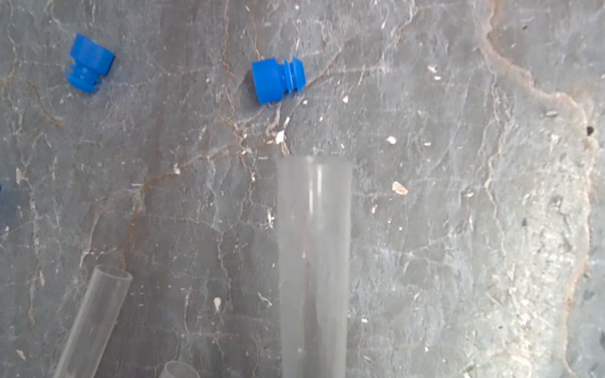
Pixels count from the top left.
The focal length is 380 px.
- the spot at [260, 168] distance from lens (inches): 6
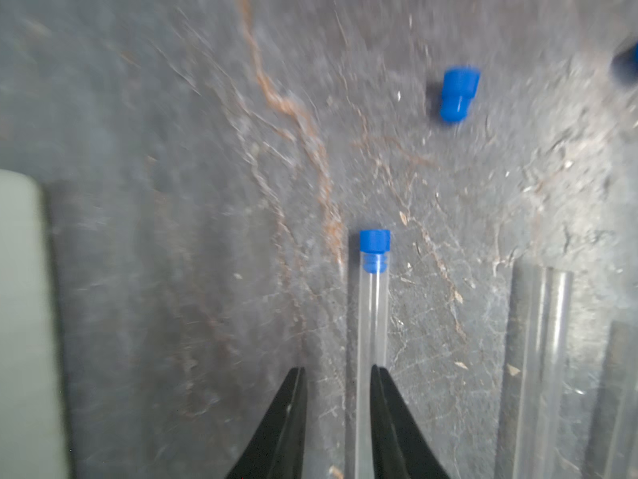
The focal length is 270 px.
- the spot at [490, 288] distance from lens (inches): 5
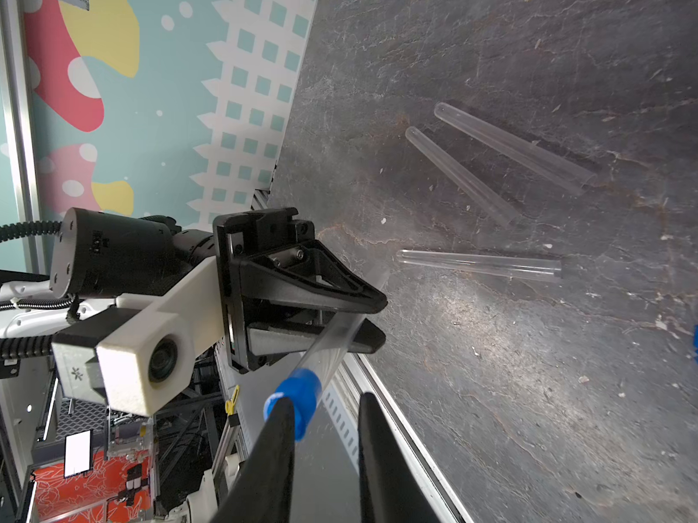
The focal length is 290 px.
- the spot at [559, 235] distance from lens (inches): 9
